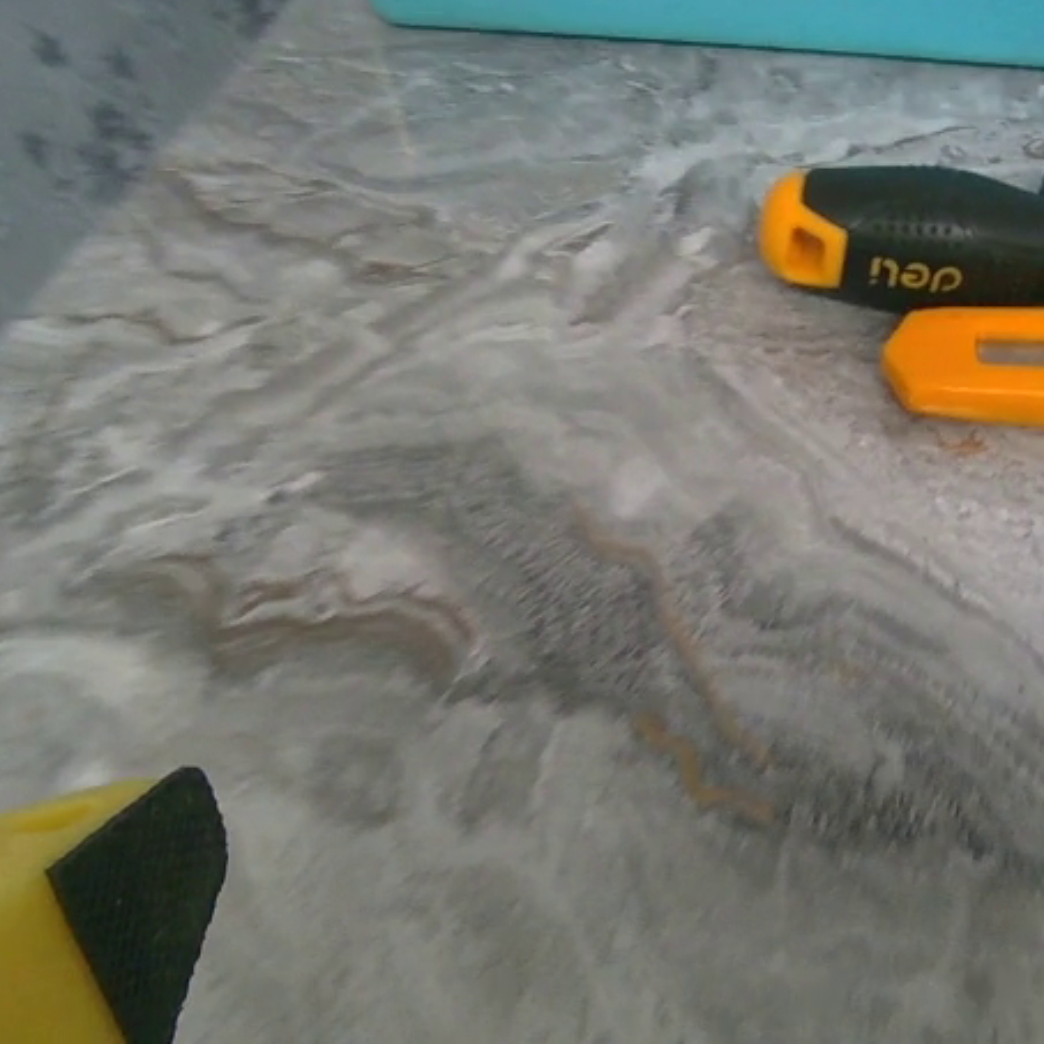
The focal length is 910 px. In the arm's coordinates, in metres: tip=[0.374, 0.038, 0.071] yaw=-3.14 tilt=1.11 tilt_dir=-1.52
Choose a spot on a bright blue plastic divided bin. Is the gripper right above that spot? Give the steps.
Bright blue plastic divided bin: pixel (992, 1)
Where the gripper would land: (687, 945)
Gap right in the picture ~ 0.088 m
Gap up in the picture ~ 0.219 m
Picture right, in the arm's axes = (cos(yaw), sin(yaw)) = (cos(-3.14), sin(-3.14)) = (-1.000, -0.002)
Picture up, in the arm's axes = (-sin(yaw), cos(yaw)) = (0.002, -1.000)
Move = gap right * picture right + gap up * picture up = 0.088 * (-1.000, -0.002) + 0.219 * (0.002, -1.000) = (-0.088, -0.219) m
Target = tip + move = (0.374, 0.038) + (-0.088, -0.219) = (0.286, -0.181) m
Length of the move = sqrt((-0.088)**2 + (-0.219)**2) = 0.236 m
Lined up (within 0.02 m)? 0.236 >= 0.02, so no
